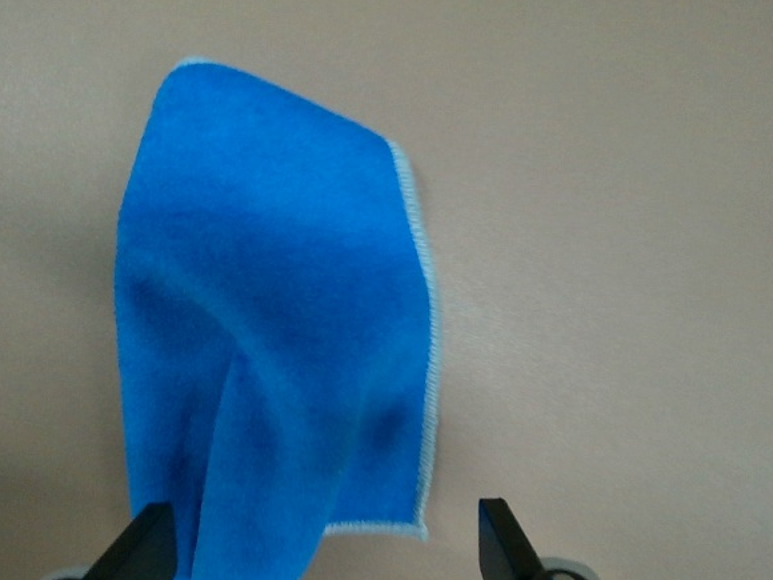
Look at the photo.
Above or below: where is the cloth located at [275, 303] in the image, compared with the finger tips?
above

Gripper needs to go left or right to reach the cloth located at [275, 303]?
left

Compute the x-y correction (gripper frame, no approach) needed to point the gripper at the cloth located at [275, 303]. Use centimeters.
left 2.4 cm, then up 6.1 cm

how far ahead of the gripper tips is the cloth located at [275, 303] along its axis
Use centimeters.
~5.0 cm

